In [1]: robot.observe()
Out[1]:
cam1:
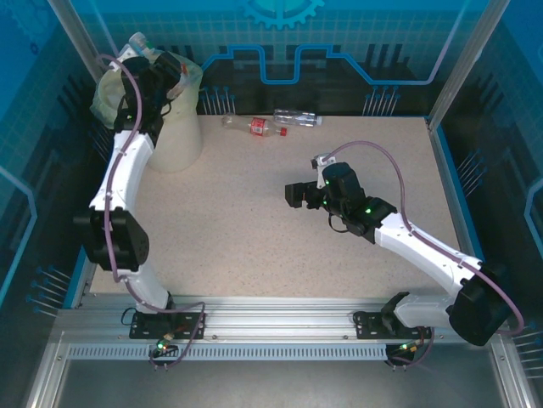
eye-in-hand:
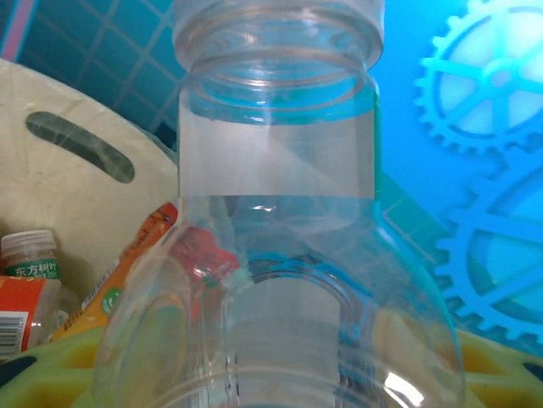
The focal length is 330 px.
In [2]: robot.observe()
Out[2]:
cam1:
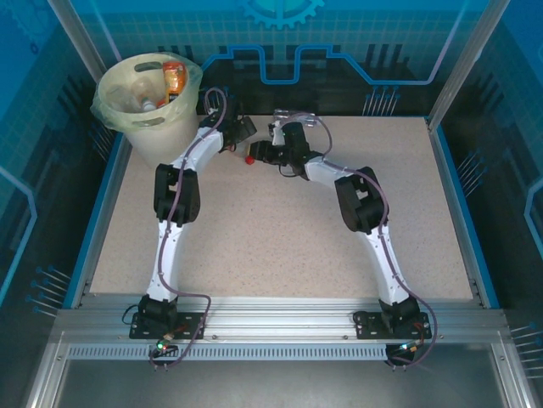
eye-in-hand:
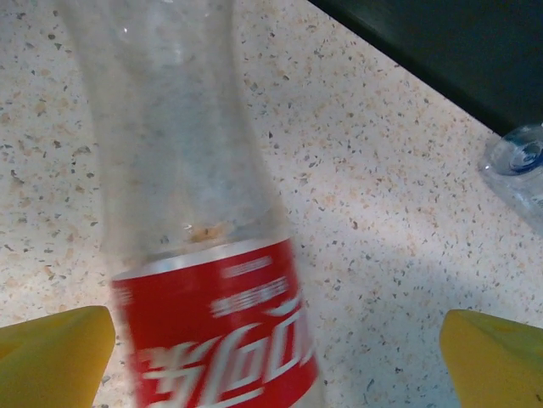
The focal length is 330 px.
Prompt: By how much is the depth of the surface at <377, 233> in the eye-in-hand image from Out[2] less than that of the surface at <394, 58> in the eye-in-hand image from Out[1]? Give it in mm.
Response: 80 millimetres

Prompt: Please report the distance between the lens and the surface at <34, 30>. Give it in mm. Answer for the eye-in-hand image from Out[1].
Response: Around 281 millimetres

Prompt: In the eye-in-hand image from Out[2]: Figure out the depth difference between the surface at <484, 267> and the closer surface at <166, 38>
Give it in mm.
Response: Around 52 millimetres

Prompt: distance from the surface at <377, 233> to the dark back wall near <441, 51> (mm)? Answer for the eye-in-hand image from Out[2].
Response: Around 112 millimetres

